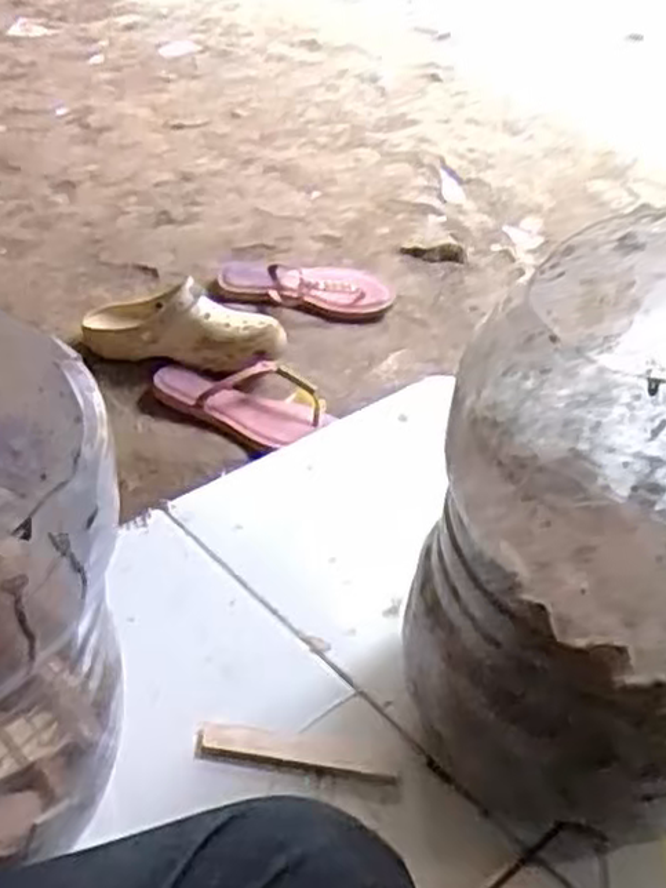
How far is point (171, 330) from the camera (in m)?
1.091
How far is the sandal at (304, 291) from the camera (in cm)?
124.8
